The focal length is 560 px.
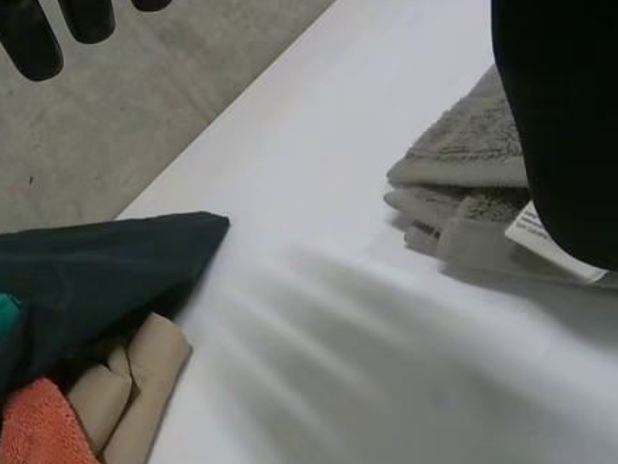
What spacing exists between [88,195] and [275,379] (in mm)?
445

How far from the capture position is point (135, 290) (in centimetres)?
32.0

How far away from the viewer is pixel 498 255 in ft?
0.73

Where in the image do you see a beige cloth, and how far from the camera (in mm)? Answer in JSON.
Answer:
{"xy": [136, 385], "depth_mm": 299}

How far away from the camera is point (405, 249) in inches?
11.20

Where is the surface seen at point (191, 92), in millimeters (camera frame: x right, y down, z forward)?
(-145, -172, 668)

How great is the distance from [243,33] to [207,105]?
0.341 feet

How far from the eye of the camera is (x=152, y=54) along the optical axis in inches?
24.98

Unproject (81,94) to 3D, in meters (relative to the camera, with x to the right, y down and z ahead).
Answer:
(-0.259, -0.157, 0.603)

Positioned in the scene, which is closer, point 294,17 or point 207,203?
point 207,203

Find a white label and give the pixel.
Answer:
[546, 231]

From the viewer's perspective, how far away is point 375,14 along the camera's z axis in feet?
1.91

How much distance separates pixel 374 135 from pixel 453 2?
0.17 meters

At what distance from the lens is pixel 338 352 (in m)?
0.26

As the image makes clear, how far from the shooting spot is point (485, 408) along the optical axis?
0.666 feet

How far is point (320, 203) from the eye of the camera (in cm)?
36.4

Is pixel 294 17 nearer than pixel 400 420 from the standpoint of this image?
No

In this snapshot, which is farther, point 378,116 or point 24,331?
point 378,116

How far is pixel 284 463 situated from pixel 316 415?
0.077 feet
